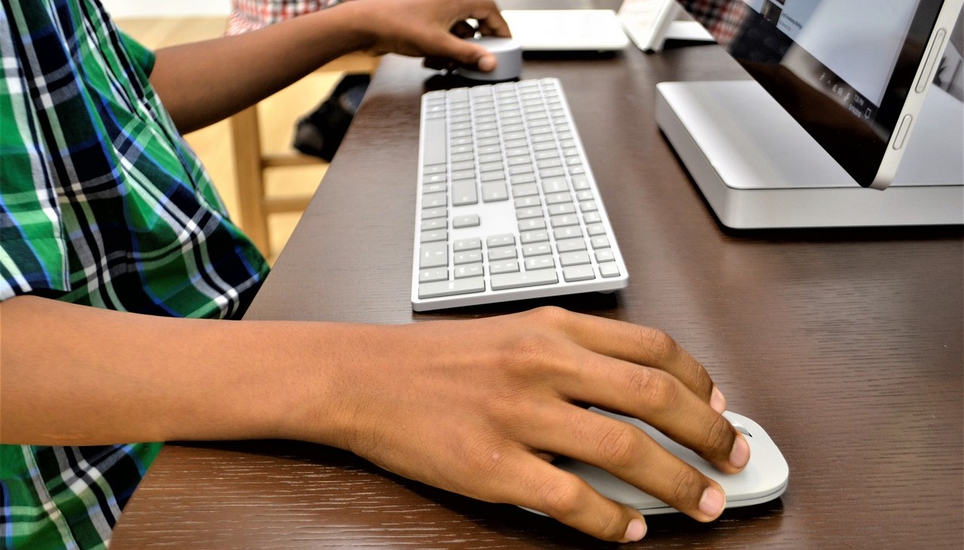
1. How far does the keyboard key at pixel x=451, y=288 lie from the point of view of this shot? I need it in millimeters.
633 millimeters
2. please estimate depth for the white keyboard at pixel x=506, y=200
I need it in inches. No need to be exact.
28 inches
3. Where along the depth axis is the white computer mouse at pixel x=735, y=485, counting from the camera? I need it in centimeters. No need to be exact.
50 centimeters
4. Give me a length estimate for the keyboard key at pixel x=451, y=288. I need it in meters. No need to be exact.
0.04 meters
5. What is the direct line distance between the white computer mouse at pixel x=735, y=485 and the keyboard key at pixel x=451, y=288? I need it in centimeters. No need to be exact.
20 centimeters
